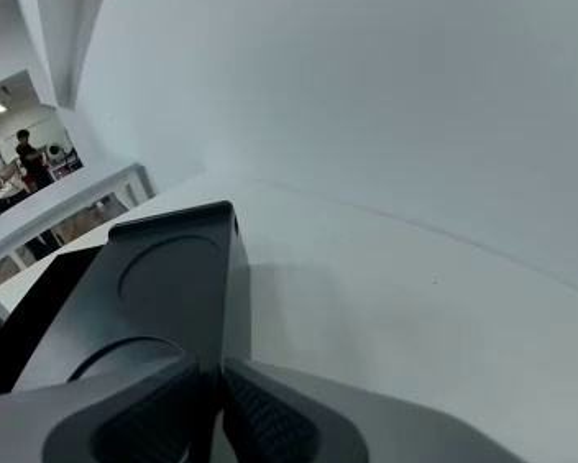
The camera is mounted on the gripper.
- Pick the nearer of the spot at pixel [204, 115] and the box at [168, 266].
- The box at [168, 266]
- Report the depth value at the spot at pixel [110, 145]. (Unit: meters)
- 1.274 meters
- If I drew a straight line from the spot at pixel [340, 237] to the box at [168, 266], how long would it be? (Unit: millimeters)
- 189 millimeters
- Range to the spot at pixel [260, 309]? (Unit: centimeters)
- 20.8 centimeters
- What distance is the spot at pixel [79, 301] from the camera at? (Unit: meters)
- 0.120 meters
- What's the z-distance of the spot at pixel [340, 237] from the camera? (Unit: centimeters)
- 28.0 centimeters
